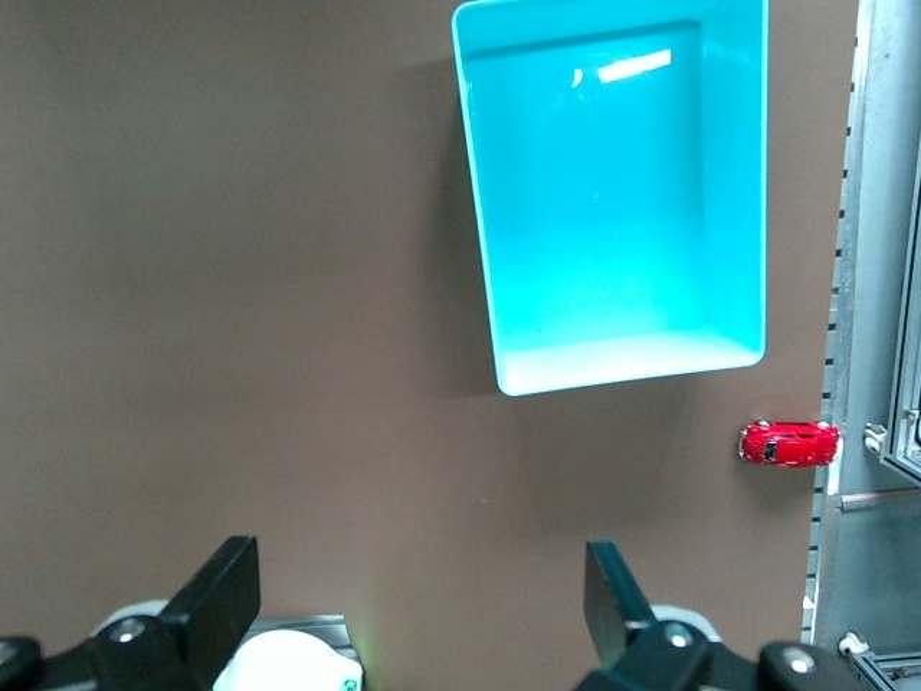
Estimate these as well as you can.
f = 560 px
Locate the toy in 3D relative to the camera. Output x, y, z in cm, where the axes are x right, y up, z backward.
(35.2, -10.2, -60.1)
